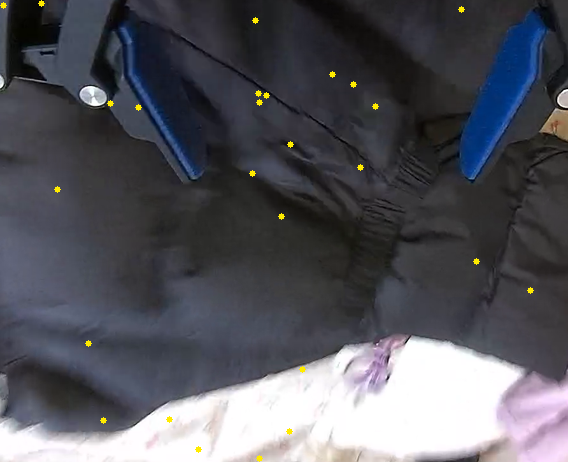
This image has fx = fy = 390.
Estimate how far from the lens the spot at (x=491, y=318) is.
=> ~21.0 centimeters
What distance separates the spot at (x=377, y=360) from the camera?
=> ~35.9 centimeters
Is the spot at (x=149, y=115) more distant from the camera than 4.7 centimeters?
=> yes
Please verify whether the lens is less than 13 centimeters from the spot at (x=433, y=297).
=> no
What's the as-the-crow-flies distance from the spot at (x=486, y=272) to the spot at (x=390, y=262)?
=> ~5.8 centimeters
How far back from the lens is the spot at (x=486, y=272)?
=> ~20.0 centimeters
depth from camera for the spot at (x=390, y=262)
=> ~20.0 centimeters
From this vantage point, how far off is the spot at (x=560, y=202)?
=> ~18.0 centimeters
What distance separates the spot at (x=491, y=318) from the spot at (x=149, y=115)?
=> ~21.6 centimeters
